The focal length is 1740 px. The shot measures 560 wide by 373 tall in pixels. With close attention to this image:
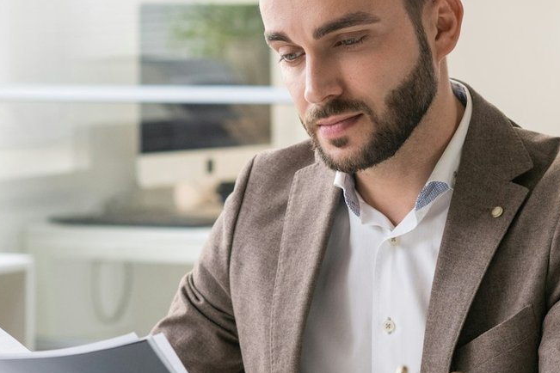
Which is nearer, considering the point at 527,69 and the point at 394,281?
the point at 394,281

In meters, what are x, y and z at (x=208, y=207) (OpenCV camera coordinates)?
(-0.19, 0.06, 4.76)

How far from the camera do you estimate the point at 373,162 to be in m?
2.04

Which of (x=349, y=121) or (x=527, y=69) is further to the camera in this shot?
(x=527, y=69)

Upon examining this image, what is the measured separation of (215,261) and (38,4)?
2922 millimetres

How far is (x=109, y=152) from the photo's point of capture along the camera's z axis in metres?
4.91

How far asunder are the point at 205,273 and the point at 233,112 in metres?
2.50

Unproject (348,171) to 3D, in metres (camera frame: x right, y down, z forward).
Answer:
(0.08, -0.02, 2.07)

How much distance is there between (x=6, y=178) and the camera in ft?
16.7

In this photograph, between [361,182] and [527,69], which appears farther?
[527,69]

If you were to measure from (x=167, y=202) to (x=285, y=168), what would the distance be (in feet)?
8.38

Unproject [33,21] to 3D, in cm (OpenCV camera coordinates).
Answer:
(-71, -48, 503)

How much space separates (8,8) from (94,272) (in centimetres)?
82

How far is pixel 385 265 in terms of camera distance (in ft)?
6.95

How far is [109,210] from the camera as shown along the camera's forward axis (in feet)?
16.1

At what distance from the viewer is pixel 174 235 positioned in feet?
15.6

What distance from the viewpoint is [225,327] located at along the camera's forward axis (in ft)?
7.34

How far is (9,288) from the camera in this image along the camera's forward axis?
184 inches

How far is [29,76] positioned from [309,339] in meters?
3.05

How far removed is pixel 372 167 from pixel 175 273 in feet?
8.97

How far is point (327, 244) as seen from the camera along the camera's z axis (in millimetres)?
2145
